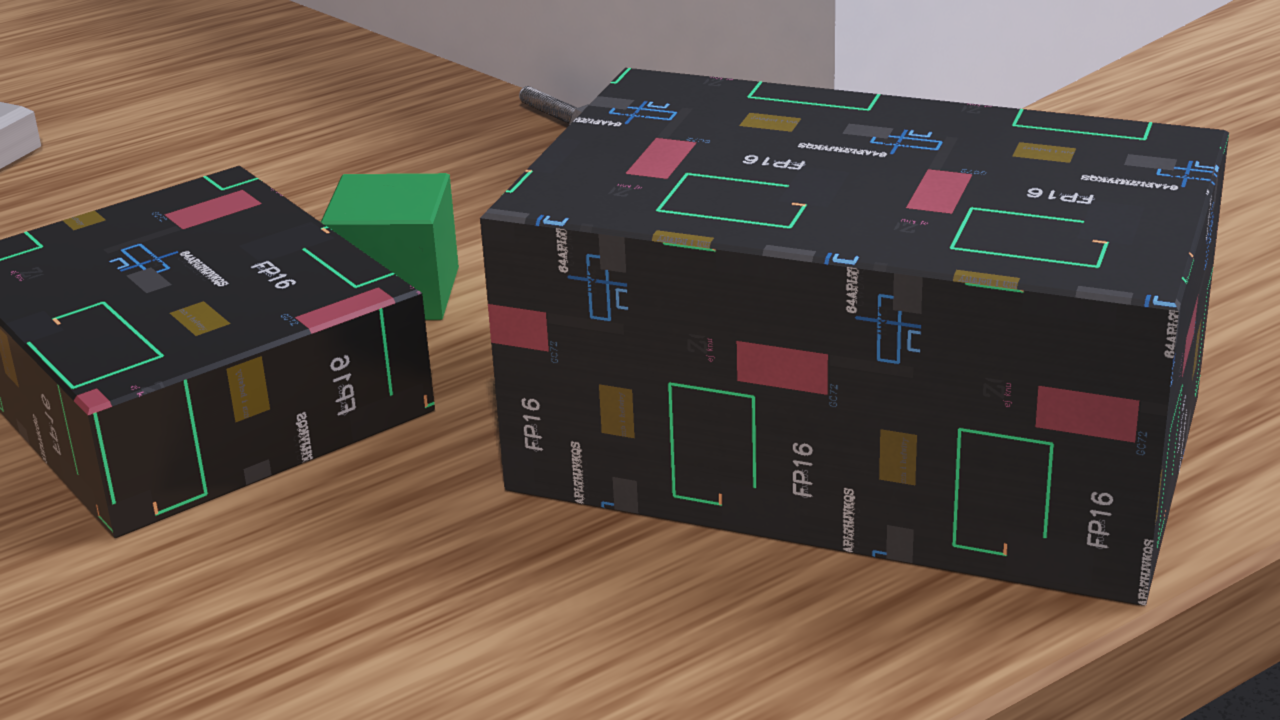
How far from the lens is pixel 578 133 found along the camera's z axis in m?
0.381

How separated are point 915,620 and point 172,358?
0.147 m

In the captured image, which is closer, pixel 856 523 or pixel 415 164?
pixel 856 523

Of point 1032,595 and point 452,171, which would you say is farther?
point 452,171

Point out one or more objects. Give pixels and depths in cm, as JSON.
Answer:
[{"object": "block", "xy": [402, 228], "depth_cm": 43.1}]

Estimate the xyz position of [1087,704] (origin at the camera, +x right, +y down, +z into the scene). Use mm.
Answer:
(77, 59, 340)

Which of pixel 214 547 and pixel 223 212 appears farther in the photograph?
pixel 223 212

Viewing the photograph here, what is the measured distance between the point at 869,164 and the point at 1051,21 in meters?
0.184

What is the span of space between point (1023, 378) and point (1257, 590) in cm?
6.8

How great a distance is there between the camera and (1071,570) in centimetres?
34.5

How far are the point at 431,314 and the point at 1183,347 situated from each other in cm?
17.4

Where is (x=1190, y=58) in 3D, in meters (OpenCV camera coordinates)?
(0.154, -0.085, 0.556)

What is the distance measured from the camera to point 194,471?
1.243 feet

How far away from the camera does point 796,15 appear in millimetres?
470

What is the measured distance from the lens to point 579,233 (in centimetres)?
34.7

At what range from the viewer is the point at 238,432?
1.251ft

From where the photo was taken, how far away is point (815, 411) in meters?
0.348

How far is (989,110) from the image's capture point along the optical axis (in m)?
0.382
